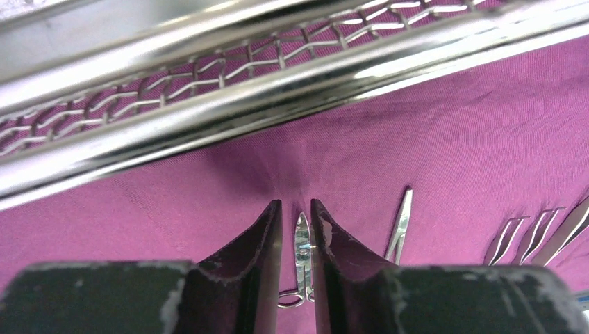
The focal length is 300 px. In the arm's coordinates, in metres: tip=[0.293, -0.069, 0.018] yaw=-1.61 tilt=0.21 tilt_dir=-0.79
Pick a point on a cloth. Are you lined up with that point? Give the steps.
Cloth: at (475, 137)
Where the gripper would land: (293, 194)
Error right in the picture: about 0.089 m
Error up in the picture: about 0.029 m
Picture right, in the arm's axes = (cos(yaw), sin(yaw)) = (cos(-1.61), sin(-1.61)) = (-0.039, -0.999)
Picture up, in the arm's axes = (-sin(yaw), cos(yaw)) = (0.999, -0.039)
Move = error right * picture right + error up * picture up = 0.089 * (-0.039, -0.999) + 0.029 * (0.999, -0.039) = (0.026, -0.090) m
Target = tip + move = (0.293, -0.069) + (0.026, -0.090) = (0.319, -0.159) m
Distance to move = sqrt(0.026^2 + (-0.090)^2) = 0.094 m
Lined up (within 0.02 m)? 0.094 >= 0.02, so no
